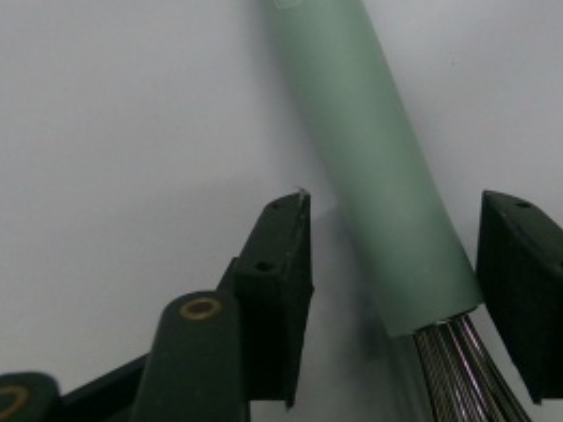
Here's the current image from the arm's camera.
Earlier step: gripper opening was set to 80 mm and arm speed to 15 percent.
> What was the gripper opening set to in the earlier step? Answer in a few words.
80 mm
> Distance between the handle @ x=364, y=129 and the spot at x=442, y=384 please
[centimeters] Format: JSON
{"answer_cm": 5.7}
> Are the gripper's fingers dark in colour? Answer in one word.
Yes
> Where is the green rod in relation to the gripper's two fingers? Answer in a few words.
Between the two fingers
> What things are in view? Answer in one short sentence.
A green rod with thin dark strands at one end, a black gripper and a plain pale surface are in view.
> Is the separation between the spot at x=272, y=352 and the camera under 3.2 cm? Format: JSON
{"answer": false}
